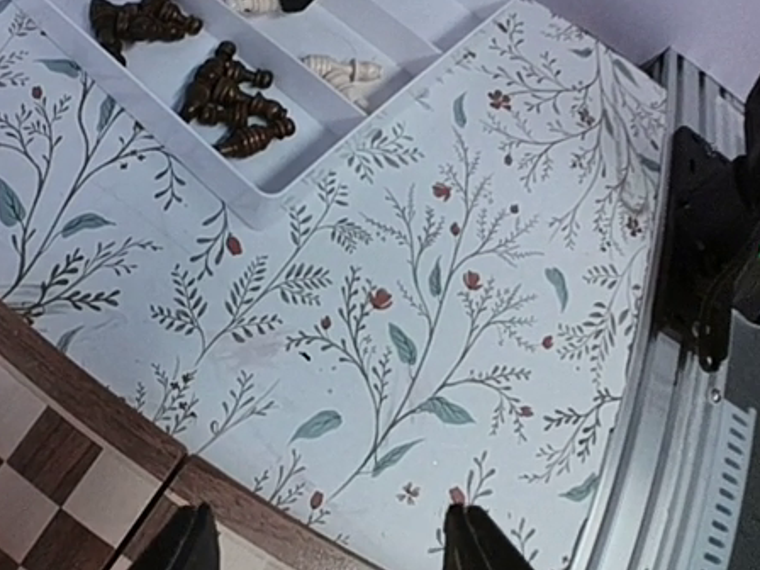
<question>How far forward along the tool axis does the white tray at column 411, row 2 sit relative to the gripper's fingertips? (Unit: centimetres) Number only.</question>
<answer>37.7</answer>
<question>Compared with the jaws, is the white tray at column 411, row 2 on the left or the right?</question>
<answer>right</answer>
<question>In the wrist camera, up or down from the end effector centerline, how far is the white tray at column 411, row 2? (Unit: centimetres) Number only. Count down as positive.</question>
<answer>-7.3</answer>
